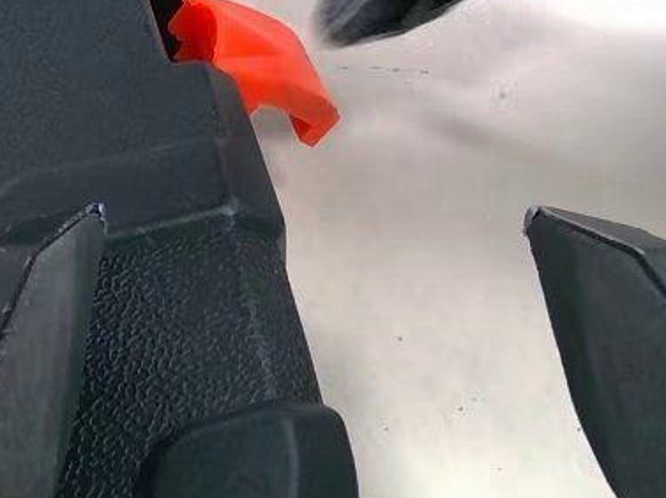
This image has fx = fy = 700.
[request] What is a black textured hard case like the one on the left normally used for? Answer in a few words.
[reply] Storing and carrying things
[request] Guess how far the spot at 571,46 is from the lens. No need to be exact.
[reply] about 0.24 metres
[request] The spot at 373,384 and the spot at 202,435: which one is nearer to the camera?
[reply] the spot at 202,435
[request] what depth is the orange latch at pixel 255,69 at
No need to be exact.
[reply] about 0.15 metres
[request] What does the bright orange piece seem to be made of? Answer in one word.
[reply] Plastic
[request] Tell me how far it is between the orange latch at pixel 255,69 and the spot at 527,175. No need to be exact.
[reply] about 0.09 metres
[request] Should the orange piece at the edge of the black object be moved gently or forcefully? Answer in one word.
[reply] Gently
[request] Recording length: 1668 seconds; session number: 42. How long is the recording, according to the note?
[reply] The recording is 1668 seconds long.
